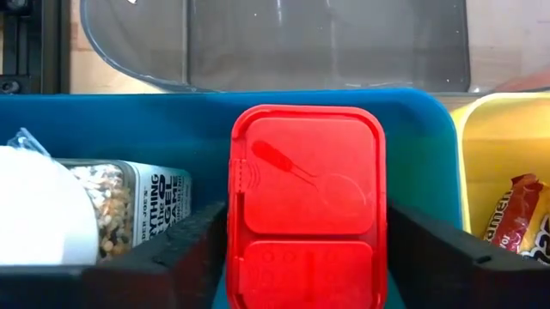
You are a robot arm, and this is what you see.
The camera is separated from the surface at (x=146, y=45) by 169 mm.
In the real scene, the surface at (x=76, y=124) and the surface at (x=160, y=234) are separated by 91 mm, point to point.
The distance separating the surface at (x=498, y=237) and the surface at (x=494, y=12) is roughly 139 mm.
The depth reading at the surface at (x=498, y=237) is 141 mm.
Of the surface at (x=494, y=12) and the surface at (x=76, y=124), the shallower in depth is the surface at (x=76, y=124).
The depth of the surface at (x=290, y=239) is 84 mm.
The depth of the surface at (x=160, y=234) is 70 mm.
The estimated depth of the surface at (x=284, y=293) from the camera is 82 mm.
